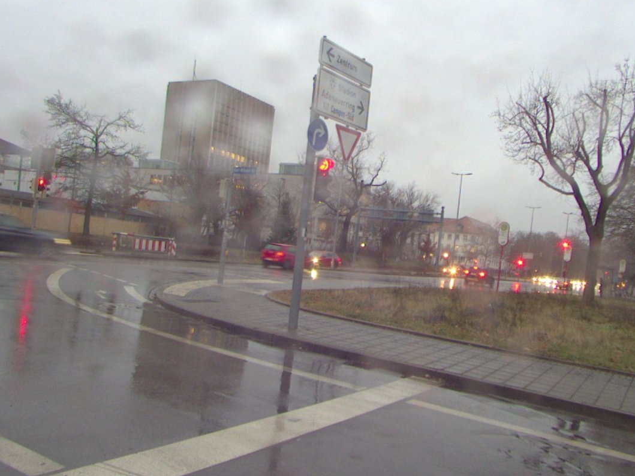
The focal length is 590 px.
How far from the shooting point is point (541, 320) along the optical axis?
47.4 ft

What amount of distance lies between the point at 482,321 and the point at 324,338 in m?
4.57

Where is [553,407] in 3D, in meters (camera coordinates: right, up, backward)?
(3.13, -2.16, -7.77)

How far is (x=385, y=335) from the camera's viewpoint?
1143 cm

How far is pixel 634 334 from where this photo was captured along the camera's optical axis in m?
13.6

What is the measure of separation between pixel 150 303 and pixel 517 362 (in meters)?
7.89

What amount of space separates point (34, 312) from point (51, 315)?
349 mm

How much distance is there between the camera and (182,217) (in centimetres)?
7868

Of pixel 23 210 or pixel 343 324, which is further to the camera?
pixel 23 210

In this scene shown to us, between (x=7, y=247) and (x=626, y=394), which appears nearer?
(x=626, y=394)

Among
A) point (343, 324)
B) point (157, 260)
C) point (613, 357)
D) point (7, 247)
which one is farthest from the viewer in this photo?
point (157, 260)

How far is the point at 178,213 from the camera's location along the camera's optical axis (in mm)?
77894

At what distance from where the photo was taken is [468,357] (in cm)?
1003

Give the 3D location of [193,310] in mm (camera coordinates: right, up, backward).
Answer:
(-2566, -1460, -12256)

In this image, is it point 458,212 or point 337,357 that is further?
point 458,212

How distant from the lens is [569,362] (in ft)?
33.9

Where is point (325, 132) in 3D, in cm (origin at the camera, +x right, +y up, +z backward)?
(15, 193, -1129)

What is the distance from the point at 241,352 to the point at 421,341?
394 centimetres

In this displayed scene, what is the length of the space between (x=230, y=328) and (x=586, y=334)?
7404mm

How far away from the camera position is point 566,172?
2542cm

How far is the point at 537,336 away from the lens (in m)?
12.3

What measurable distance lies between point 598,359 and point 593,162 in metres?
16.0

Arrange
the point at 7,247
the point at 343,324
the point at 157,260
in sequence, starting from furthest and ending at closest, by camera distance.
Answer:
the point at 157,260 > the point at 7,247 > the point at 343,324
